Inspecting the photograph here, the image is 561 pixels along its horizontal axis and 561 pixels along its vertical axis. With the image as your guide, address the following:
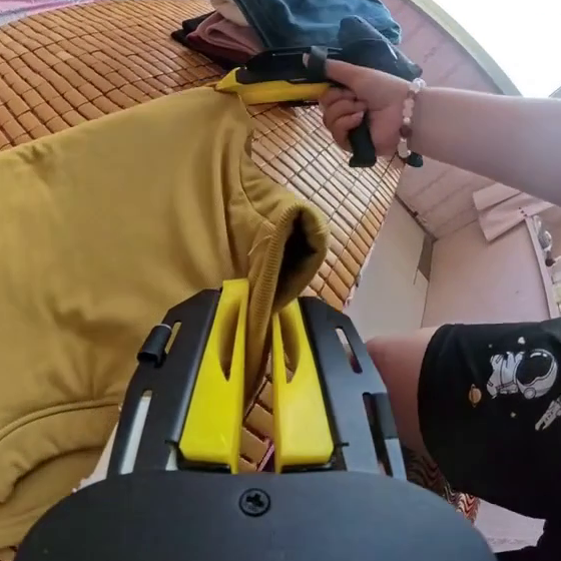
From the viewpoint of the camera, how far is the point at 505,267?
116.3 centimetres

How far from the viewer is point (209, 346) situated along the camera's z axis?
0.087 metres

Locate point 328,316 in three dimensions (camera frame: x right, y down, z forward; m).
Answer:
(0.018, 0.013, 0.103)

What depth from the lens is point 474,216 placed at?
148.0 centimetres

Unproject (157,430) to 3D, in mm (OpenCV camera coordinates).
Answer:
(-31, 38, 61)

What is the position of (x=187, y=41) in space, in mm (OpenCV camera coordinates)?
(-175, -471, 418)

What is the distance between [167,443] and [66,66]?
52.3cm

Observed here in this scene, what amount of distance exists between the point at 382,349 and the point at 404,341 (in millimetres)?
36

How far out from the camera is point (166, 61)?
385 mm

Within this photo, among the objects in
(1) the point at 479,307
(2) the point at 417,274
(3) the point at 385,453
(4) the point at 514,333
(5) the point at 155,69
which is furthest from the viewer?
(2) the point at 417,274

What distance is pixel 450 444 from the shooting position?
0.252m

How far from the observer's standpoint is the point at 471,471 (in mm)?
228

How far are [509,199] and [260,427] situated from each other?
1.693 meters

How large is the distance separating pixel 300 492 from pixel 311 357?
0.044 m

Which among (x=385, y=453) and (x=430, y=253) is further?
(x=430, y=253)

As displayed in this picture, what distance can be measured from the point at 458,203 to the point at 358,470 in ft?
6.102

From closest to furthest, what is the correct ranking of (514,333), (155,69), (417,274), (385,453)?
(385,453) < (514,333) < (155,69) < (417,274)

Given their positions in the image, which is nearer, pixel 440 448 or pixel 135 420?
pixel 135 420

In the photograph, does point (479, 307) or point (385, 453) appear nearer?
point (385, 453)

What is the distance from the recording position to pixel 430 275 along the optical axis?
1.651 metres

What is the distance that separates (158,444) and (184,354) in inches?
1.17

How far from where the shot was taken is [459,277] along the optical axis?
1426 millimetres

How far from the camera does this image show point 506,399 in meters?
0.208
